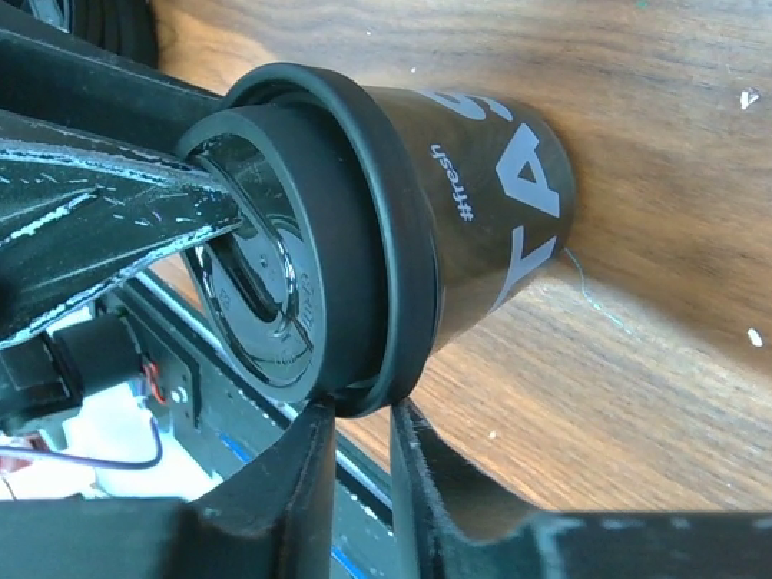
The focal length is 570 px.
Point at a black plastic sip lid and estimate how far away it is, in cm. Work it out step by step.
Location: (295, 280)
Edge pixels: (267, 104), (310, 397)
Apparent size = sqrt((310 - 267)^2 + (397 - 104)^2) = 296 px
Real size ≈ 6.5 cm
Depth = focal length * real size / apparent size = 570 * 6.5 / 296 = 12.5 cm
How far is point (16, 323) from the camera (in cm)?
14.4
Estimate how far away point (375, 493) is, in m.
0.333
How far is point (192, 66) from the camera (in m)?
0.317
